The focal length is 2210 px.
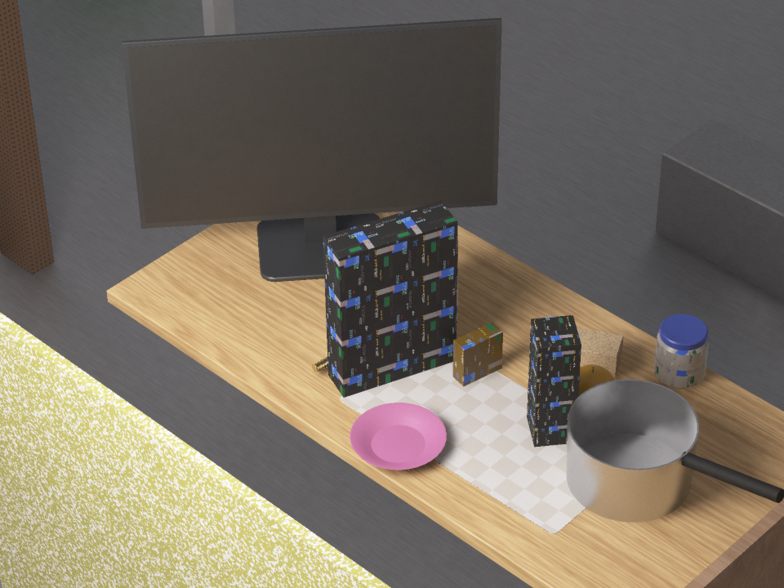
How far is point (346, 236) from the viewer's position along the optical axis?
11.241ft

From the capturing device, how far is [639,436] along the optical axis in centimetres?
349.6

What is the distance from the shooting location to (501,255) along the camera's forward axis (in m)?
3.85

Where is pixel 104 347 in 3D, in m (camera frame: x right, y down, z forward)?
(-0.651, 0.121, 5.001)

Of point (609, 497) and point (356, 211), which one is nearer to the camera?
point (609, 497)

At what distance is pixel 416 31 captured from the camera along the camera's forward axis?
3.59m

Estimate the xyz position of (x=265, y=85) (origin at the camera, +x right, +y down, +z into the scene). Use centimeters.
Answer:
(-20.8, -34.4, 363.3)

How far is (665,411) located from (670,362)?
5.21 inches

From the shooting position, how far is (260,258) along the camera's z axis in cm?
383.7

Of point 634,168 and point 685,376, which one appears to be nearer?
point 685,376

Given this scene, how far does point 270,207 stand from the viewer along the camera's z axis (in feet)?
12.46

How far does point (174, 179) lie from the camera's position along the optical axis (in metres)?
3.74

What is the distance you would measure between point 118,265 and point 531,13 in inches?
58.49

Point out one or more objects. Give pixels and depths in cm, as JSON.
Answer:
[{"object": "box", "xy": [552, 377], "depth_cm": 339.2}, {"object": "pot", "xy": [639, 452], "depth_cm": 346.8}]

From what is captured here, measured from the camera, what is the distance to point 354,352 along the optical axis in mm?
3524

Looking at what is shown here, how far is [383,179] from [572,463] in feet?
2.24

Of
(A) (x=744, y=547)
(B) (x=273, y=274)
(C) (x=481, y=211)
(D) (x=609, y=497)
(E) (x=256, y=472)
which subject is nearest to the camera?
(A) (x=744, y=547)

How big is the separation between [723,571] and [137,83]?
4.119 ft
